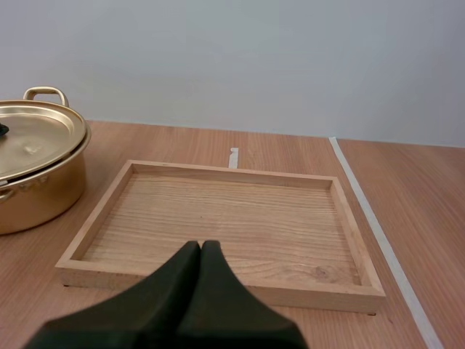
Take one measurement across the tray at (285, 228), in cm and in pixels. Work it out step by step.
Actual span ≈ 26.0 cm
Edges: (84, 222), (364, 246)
Span in the image = sqrt((364 - 84)^2 + (246 - 222)^2) = 281 px
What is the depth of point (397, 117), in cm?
45.0
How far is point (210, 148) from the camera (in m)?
0.431
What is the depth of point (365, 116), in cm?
45.3
